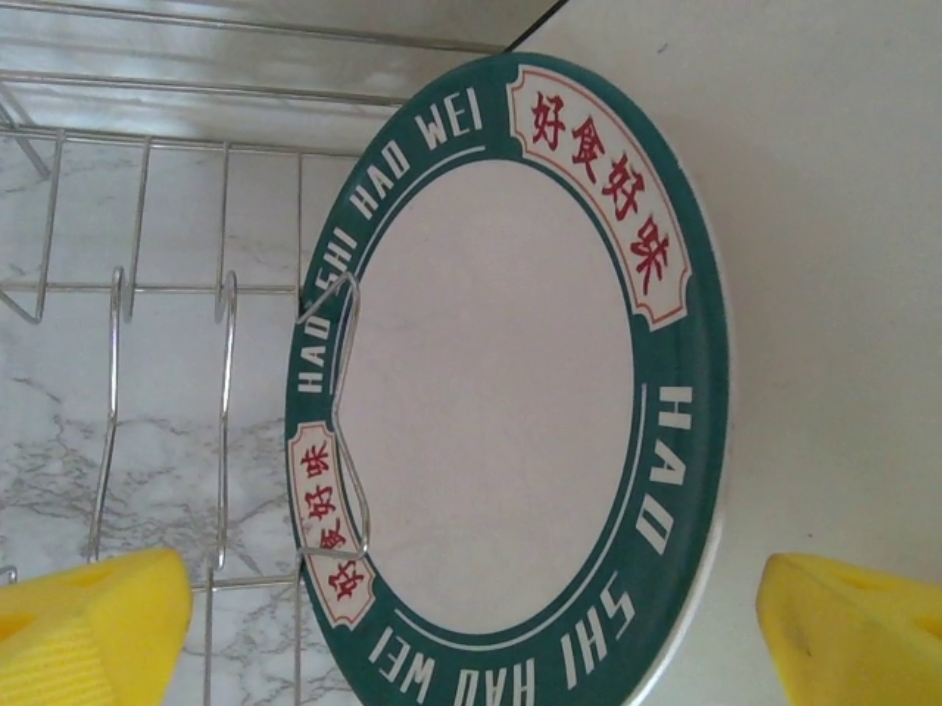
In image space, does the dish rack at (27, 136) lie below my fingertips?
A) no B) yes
A
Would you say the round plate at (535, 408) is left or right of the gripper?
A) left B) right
B
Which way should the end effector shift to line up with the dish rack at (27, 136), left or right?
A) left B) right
A
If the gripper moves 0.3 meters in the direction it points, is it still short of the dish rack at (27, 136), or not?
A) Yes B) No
B
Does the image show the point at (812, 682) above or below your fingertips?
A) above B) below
B
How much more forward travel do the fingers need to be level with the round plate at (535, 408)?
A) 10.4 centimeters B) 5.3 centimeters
B
